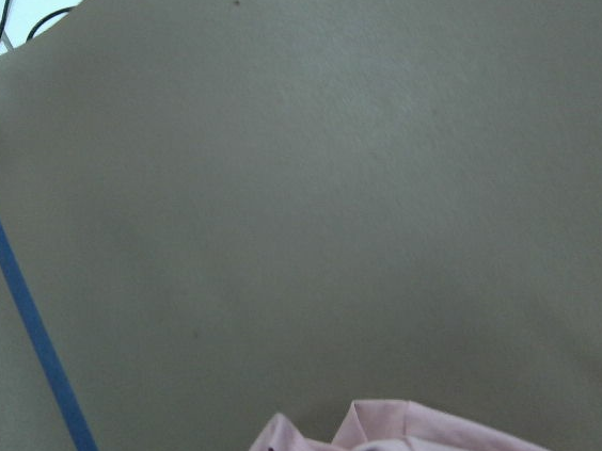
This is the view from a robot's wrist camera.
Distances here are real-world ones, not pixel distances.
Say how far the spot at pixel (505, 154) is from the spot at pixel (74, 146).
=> approx 23.0 cm
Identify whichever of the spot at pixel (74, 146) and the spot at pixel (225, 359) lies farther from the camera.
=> That would be the spot at pixel (74, 146).
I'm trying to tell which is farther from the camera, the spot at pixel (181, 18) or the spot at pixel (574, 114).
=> The spot at pixel (181, 18) is the farther one.
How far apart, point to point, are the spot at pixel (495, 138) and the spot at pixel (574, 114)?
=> About 3.3 cm.
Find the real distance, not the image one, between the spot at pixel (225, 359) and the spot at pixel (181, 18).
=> They're about 19.5 cm apart.
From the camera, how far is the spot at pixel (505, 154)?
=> Depth: 21.8 cm.
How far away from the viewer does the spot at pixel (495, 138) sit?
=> About 22.1 cm.
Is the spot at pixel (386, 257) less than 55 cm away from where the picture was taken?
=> Yes
